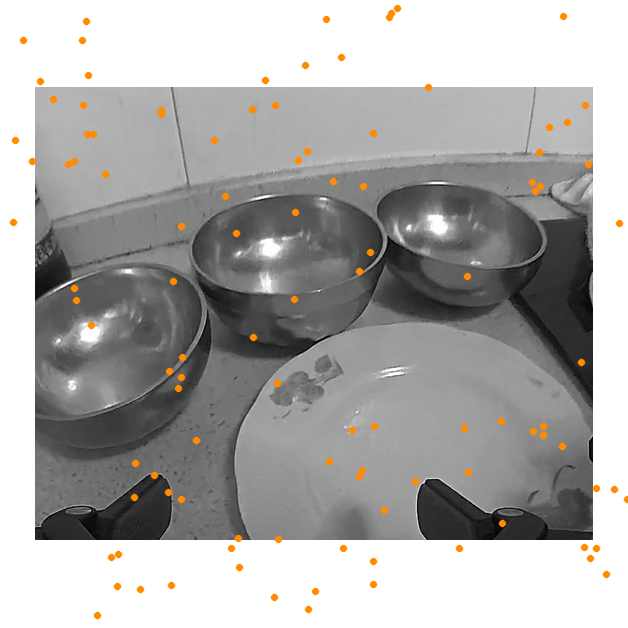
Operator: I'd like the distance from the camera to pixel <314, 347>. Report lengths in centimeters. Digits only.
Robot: 26.1
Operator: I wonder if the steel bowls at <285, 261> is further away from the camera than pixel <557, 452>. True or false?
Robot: true
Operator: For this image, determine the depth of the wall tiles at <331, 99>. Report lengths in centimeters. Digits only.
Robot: 36.3
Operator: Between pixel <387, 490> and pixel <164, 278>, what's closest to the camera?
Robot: pixel <387, 490>
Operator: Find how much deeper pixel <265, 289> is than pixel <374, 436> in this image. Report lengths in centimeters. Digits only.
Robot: 6.5
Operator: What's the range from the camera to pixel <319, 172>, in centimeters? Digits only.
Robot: 39.0
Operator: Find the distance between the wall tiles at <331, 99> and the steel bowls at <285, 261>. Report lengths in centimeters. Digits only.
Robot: 15.7
